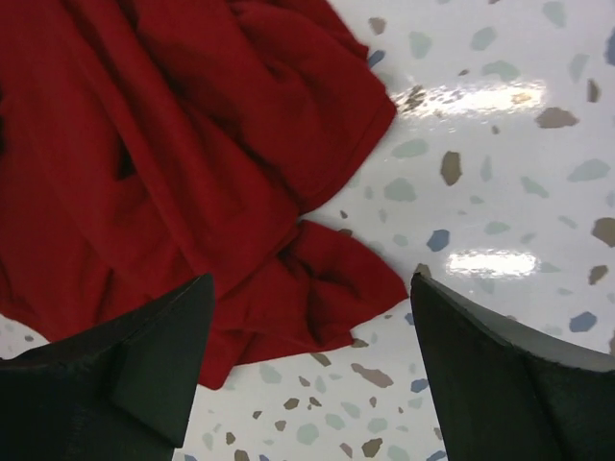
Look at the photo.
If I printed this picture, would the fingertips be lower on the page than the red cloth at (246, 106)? Yes
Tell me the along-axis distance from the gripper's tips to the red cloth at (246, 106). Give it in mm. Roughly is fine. 116 millimeters
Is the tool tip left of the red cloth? No
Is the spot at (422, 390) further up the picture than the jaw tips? No
